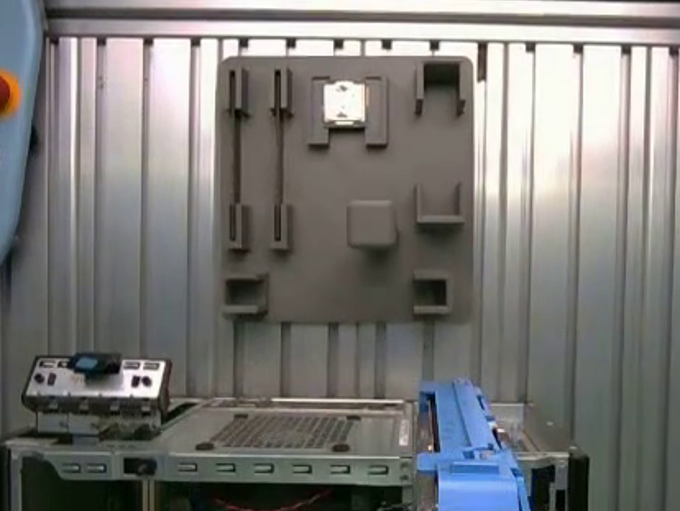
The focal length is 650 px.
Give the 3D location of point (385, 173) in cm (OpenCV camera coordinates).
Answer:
(3.8, -6.7, 53.6)

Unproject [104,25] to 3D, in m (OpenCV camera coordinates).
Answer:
(-0.195, -0.192, 0.578)

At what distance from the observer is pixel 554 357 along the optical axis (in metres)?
0.524

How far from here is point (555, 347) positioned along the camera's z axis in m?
0.524

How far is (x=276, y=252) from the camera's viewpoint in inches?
21.41

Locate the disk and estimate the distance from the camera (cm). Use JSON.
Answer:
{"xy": [465, 467], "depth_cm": 15.1}

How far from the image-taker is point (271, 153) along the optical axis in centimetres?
54.7

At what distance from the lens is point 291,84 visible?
0.542 meters

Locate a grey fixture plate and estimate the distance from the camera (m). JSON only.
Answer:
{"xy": [349, 188], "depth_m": 0.540}

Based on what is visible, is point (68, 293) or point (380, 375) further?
point (68, 293)

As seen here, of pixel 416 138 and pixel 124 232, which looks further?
pixel 124 232

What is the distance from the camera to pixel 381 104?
20.92 inches

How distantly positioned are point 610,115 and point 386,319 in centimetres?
25.2

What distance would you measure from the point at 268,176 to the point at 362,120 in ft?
0.293

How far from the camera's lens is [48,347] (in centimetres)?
57.5

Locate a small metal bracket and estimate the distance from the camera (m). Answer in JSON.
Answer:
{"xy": [345, 102], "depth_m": 0.531}

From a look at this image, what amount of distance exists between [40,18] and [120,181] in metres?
0.138

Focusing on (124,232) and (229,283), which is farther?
(124,232)

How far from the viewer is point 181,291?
0.564 m

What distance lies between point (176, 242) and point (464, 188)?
0.244 metres
